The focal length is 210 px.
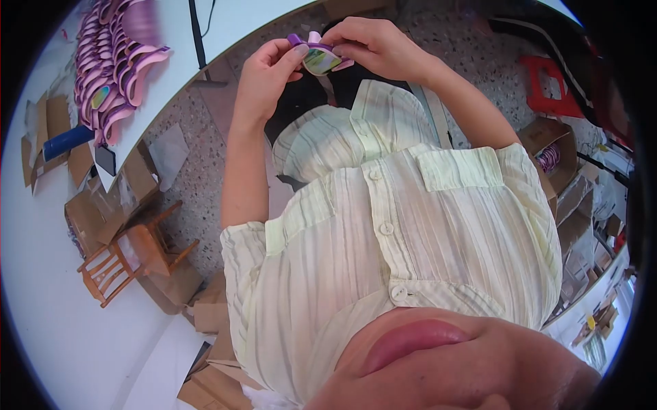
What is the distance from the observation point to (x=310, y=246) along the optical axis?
20.0 cm

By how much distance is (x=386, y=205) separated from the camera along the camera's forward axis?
204 mm

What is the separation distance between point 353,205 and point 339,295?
0.297 ft

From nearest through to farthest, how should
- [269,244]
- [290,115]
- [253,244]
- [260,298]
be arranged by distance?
[260,298]
[269,244]
[253,244]
[290,115]

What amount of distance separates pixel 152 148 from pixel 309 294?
4.940 ft

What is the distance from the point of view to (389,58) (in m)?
0.181

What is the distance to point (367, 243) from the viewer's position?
0.197 m

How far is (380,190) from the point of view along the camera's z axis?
0.684ft

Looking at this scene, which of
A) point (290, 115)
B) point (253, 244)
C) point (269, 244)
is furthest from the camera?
point (290, 115)

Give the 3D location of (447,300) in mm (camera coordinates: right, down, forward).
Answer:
(101, 64, 136)

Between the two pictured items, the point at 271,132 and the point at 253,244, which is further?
the point at 271,132

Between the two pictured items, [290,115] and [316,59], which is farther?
[290,115]

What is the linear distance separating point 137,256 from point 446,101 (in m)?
1.780

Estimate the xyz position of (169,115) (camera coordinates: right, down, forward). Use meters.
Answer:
(-0.911, -0.629, 0.912)

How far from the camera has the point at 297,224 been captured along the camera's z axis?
219mm

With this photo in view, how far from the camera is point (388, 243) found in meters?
0.184

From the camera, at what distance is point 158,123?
0.930 meters

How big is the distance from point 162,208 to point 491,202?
183.8 cm

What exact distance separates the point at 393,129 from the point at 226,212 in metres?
0.287

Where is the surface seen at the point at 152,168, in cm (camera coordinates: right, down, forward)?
(-103.6, -31.7, 96.8)

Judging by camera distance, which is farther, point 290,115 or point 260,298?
point 290,115

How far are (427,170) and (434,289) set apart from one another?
0.384ft

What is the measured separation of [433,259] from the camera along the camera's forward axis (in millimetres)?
164
